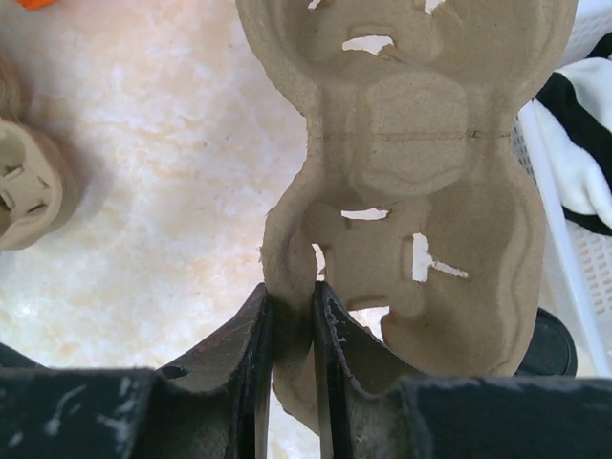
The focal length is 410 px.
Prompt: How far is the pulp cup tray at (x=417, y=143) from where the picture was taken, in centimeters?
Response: ~13.3 cm

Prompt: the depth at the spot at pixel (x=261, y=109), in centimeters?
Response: ~44.5 cm

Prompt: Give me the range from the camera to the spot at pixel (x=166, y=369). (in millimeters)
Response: ~73 mm

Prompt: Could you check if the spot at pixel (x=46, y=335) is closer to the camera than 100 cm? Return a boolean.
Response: true

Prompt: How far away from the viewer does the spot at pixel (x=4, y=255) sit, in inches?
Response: ~17.2 in

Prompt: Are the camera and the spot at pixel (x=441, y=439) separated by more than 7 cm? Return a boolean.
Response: false

